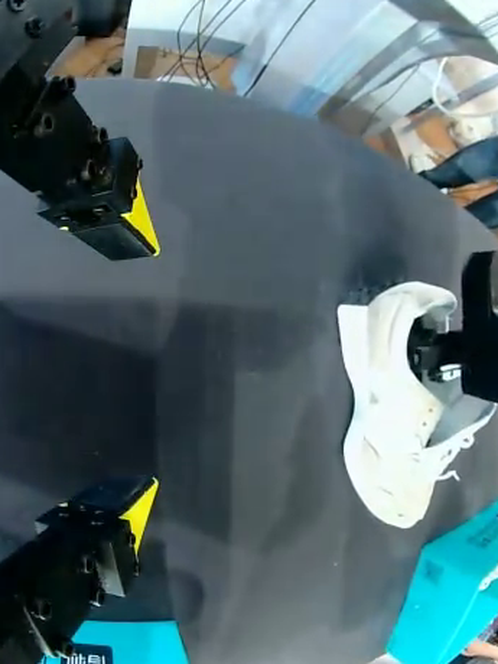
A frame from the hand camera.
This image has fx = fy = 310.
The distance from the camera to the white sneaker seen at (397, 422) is 25.6 centimeters.
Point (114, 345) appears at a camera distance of 24.5 centimeters.
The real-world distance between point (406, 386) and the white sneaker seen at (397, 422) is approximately 3.7 centimeters.
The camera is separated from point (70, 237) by 23.8 centimeters.
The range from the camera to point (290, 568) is 27.5 centimeters.
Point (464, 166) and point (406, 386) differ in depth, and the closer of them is point (406, 386).
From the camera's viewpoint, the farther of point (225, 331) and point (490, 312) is point (225, 331).
